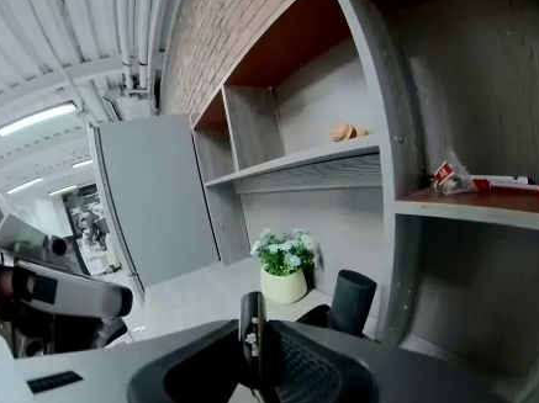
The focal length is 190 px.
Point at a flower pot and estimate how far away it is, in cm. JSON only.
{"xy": [290, 289], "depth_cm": 44.8}
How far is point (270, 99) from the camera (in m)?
0.41
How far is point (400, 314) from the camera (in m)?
0.22
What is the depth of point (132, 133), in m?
0.81
